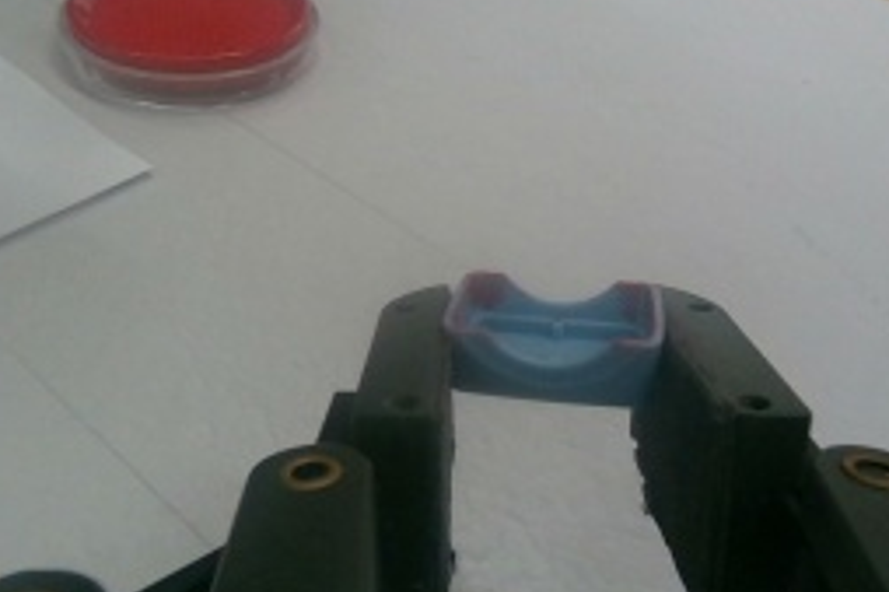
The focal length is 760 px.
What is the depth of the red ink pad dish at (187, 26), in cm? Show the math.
True span ≈ 7.3 cm
Opposite edges: (64, 29), (313, 29)
Span in pixels = 313 - 64 = 249 px
Distance from the camera = focal length * true span / span in pixels = 760 * 7.3 / 249 = 22.3 cm
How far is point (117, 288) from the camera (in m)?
0.176
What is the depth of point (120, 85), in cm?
22.5
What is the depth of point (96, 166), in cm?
20.4
